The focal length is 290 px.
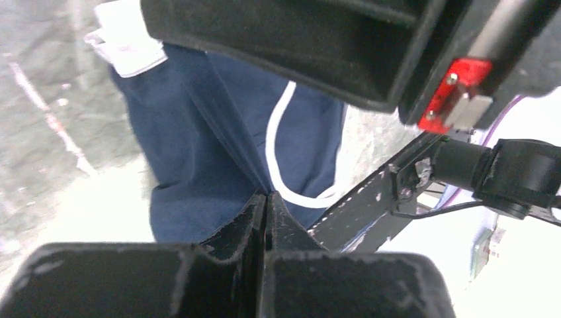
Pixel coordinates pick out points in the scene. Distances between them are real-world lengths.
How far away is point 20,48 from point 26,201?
0.264ft

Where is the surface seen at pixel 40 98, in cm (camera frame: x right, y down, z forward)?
(-12.5, -3.3, 14.8)

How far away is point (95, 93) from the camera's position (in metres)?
0.161

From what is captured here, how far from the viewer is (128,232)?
0.636 feet

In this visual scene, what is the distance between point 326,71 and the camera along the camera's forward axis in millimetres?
80

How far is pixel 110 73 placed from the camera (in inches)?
6.38

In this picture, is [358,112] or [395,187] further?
[395,187]

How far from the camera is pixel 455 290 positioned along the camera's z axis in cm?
70.1

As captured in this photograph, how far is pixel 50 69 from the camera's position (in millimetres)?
147

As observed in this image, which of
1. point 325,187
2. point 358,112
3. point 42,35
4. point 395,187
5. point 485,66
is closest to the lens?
point 485,66

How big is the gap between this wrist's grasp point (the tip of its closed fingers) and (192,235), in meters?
0.068

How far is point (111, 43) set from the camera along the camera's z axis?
150mm

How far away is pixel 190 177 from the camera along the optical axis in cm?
17.8

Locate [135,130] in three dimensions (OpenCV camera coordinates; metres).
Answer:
(-0.090, -0.019, 0.177)

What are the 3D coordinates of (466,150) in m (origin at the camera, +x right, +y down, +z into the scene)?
(0.247, -0.014, 0.374)

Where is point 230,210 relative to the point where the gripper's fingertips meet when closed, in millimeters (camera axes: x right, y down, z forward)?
(-26, 15, 36)

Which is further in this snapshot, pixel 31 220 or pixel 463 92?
pixel 31 220

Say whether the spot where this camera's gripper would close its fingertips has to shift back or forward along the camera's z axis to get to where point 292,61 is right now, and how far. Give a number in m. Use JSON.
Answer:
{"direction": "back", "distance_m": 0.067}

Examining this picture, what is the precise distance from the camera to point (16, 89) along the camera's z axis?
0.466 ft

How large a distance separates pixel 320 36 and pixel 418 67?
0.027 metres

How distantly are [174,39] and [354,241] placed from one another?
1.067 feet

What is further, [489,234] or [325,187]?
[489,234]

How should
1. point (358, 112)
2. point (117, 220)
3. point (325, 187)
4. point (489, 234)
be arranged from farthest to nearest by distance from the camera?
point (489, 234)
point (358, 112)
point (325, 187)
point (117, 220)

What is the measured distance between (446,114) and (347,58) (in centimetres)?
2.9

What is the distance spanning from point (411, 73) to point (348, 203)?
276 millimetres

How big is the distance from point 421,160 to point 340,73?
0.351 metres

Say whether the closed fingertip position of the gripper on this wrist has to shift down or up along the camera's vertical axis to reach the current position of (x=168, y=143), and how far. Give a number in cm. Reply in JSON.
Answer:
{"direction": "up", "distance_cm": 2.8}
